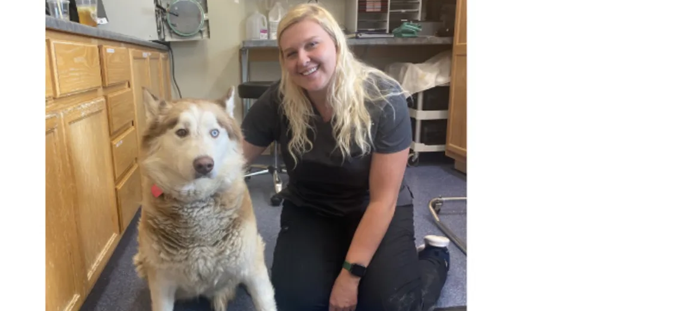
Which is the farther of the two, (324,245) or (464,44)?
(464,44)

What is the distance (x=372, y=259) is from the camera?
1.40 metres

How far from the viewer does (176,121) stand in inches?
37.0

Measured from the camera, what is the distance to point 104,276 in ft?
4.80

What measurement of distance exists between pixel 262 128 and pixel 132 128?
2.65 ft

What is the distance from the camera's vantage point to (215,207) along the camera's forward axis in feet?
3.41

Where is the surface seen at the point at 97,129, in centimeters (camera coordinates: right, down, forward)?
(-84, -9, 128)

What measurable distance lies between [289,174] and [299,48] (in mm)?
500

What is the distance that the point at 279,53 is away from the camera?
1227 mm

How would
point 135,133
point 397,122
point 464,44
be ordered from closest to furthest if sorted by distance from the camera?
point 397,122, point 135,133, point 464,44

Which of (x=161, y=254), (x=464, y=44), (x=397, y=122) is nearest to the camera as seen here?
(x=161, y=254)

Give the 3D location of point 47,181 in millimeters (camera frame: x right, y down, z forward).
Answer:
(-736, 64, 900)

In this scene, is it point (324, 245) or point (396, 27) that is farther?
point (396, 27)

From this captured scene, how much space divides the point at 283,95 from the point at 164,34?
180cm

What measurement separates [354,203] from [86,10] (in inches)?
55.5

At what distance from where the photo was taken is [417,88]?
305 cm

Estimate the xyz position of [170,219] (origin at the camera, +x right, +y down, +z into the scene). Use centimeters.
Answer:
(-46, 17, 102)

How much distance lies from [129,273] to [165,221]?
70 cm

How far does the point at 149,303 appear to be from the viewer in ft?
4.39

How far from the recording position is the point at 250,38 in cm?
313

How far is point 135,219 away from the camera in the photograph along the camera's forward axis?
74.8 inches

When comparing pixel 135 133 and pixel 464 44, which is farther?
pixel 464 44

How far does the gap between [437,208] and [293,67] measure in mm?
1326
